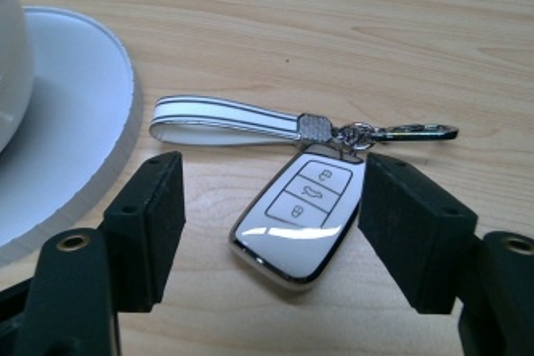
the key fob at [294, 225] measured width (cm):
3.7
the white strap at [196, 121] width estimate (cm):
2.2
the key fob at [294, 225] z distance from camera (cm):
13.9
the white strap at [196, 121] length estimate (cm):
7.0
